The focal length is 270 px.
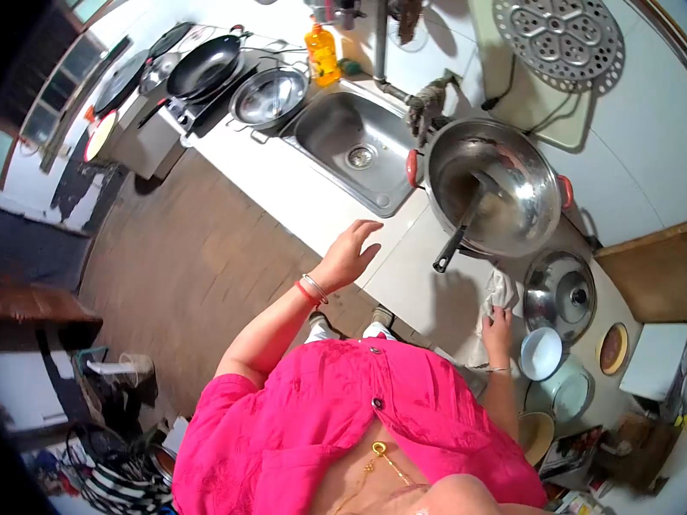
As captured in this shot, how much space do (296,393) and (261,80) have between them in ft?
3.056

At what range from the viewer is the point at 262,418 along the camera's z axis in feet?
0.709

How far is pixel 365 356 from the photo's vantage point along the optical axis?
31.1 centimetres

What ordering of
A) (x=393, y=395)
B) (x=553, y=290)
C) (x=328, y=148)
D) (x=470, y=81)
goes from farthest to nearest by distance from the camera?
1. (x=328, y=148)
2. (x=553, y=290)
3. (x=470, y=81)
4. (x=393, y=395)

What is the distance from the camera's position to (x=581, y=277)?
547 millimetres

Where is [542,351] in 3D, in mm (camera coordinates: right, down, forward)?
(547, 267, 547)

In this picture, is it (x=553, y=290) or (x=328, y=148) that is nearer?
(x=553, y=290)

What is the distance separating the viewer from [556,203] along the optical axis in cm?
44.7

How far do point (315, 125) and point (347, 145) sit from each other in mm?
140

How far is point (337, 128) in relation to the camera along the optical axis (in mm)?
859

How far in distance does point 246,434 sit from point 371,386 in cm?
14.5

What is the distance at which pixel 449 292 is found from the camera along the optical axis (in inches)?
25.10

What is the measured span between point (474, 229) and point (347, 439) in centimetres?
56.1

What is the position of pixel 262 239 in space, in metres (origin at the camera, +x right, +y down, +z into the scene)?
(-0.468, -0.105, 1.469)

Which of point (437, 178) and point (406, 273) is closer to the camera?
point (437, 178)

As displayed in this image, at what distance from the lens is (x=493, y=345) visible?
0.501 meters

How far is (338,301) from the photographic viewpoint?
4.655 feet

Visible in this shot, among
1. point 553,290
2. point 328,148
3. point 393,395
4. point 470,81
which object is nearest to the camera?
point 393,395

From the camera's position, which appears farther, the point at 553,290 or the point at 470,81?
the point at 553,290

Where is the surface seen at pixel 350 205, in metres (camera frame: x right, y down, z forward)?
(0.019, -0.148, 0.746)

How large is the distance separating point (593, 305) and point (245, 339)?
0.991m

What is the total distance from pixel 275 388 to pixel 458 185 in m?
0.576

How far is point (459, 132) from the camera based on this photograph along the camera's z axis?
59.7 cm
